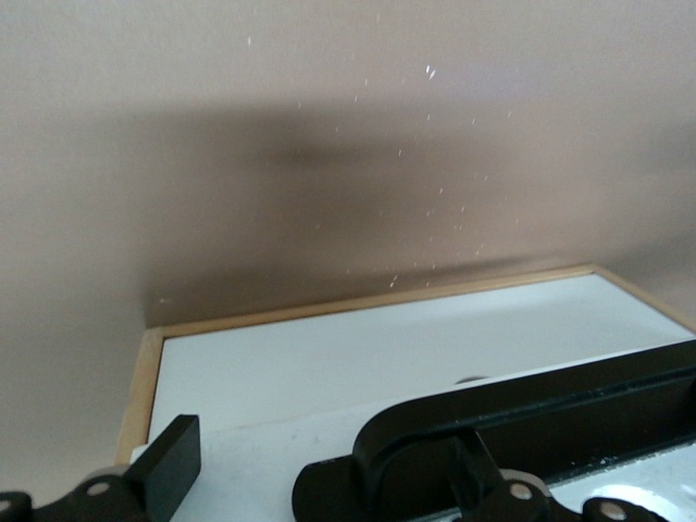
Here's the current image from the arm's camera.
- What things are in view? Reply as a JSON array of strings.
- ["white panel with a wood-coloured edge", "black gripper parts", "plain greyish-beige surface"]
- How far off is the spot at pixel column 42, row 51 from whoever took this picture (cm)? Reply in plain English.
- It's 18.2 cm away.
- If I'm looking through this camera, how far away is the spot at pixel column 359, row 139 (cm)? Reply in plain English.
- Roughly 24.3 cm from the viewpoint.
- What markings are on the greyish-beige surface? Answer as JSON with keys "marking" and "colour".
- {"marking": "small scattered specks", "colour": "white"}
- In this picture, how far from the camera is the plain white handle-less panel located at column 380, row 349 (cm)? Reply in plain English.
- About 26.5 cm.
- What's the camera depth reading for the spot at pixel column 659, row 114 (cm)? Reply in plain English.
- Roughly 30.0 cm.
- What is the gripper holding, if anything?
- Nothing clearly visible
